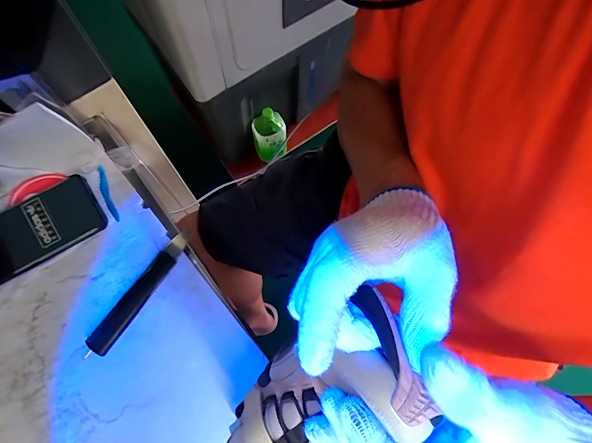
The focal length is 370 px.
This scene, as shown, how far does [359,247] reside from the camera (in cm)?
22.2

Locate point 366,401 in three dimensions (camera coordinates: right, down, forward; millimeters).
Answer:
(43, 109, 222)

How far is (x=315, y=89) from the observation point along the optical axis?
3.488 ft

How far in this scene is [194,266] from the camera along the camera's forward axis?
45.0cm

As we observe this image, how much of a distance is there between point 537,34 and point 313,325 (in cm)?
19.9

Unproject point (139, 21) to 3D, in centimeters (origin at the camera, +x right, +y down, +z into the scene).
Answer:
(-38.4, -49.1, 89.7)

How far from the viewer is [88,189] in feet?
1.505

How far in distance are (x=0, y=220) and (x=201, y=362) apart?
295mm

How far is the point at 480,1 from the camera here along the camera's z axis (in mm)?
221

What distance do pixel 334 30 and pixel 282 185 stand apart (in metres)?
0.515

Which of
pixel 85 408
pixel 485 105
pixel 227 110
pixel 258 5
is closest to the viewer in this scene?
pixel 485 105

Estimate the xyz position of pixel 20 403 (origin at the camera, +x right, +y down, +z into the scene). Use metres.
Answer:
(-0.302, 0.200, 0.400)

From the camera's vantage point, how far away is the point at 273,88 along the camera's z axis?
3.114 ft

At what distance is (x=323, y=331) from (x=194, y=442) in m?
0.294

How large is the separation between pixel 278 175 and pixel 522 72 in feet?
1.490

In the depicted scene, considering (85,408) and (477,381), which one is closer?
(477,381)

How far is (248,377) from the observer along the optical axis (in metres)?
0.412

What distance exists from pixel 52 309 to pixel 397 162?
1.392 feet

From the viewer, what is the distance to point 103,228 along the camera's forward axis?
455mm

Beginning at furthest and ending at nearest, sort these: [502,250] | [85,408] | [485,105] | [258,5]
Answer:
[258,5]
[85,408]
[502,250]
[485,105]

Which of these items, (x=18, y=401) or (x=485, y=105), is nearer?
(x=485, y=105)

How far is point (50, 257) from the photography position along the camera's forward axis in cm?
43.8

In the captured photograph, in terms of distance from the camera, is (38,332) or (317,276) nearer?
(317,276)
